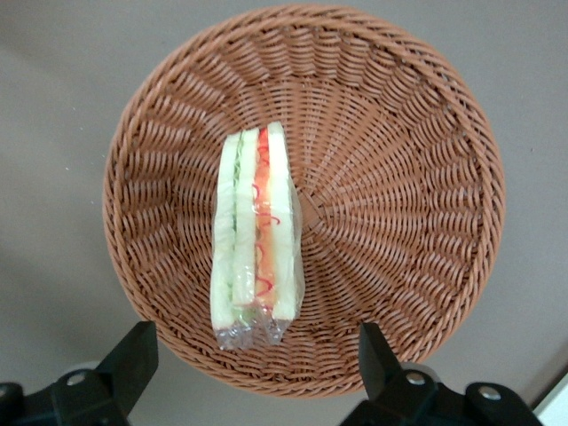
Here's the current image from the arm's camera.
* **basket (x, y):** [399, 194]
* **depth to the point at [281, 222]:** 8 inches
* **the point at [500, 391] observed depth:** 4 inches
